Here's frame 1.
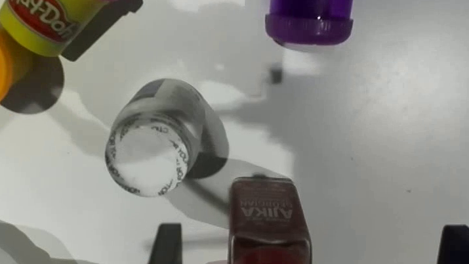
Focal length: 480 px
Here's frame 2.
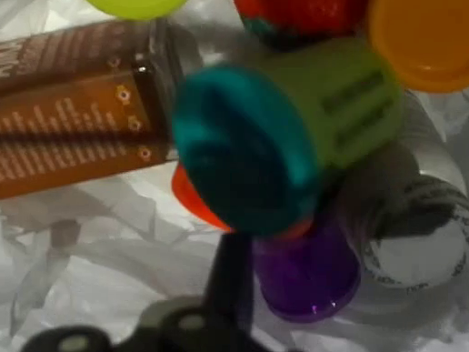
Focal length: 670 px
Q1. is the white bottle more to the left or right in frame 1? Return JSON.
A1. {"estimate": "left"}

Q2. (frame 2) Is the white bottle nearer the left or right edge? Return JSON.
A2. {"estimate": "right"}

